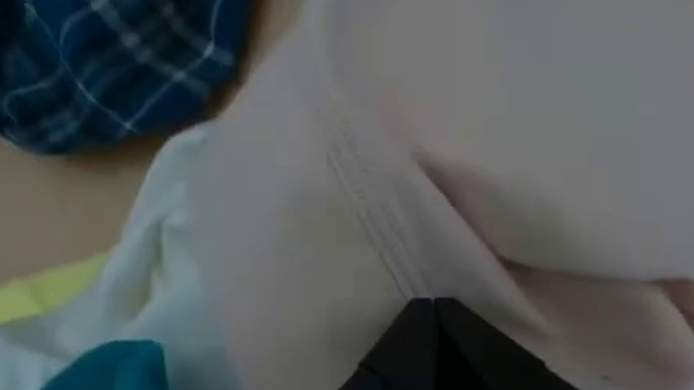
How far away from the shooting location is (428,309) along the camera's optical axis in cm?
9.7

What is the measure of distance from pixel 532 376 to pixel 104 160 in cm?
20.0

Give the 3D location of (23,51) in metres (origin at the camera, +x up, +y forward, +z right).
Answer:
(0.054, 0.209, -0.121)

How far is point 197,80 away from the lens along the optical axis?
0.207m

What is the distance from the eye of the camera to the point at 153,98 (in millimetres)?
201

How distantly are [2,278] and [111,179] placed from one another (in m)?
0.060

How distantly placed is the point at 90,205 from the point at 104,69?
0.057 meters

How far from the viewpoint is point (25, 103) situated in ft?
0.663

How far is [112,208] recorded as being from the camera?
219 millimetres

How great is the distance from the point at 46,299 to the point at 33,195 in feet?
0.141

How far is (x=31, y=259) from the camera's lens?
0.220 metres

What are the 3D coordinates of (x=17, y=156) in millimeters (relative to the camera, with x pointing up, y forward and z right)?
(15, 226, -134)

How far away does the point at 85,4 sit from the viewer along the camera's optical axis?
0.642ft

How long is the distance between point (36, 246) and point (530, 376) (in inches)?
8.42

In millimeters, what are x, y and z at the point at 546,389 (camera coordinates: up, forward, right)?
(-25, 64, 26)

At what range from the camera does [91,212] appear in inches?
8.66

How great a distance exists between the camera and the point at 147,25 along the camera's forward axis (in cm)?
20.3
